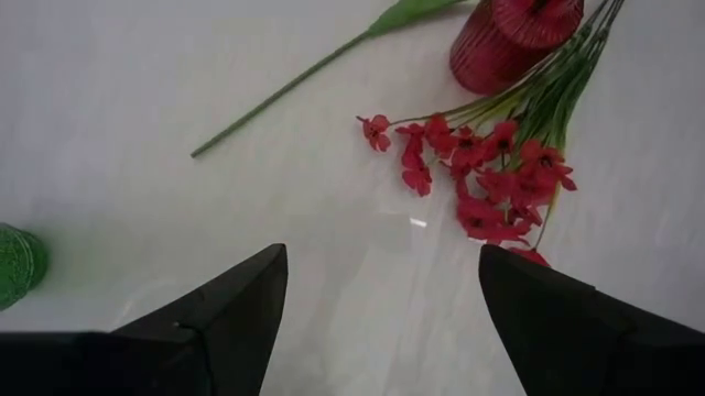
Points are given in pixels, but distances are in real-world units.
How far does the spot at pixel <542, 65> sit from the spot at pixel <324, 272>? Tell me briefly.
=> roughly 9.6 inches
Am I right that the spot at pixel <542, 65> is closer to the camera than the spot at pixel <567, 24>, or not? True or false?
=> False.
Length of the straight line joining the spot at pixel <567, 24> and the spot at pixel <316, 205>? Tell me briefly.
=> About 8.3 inches apart.
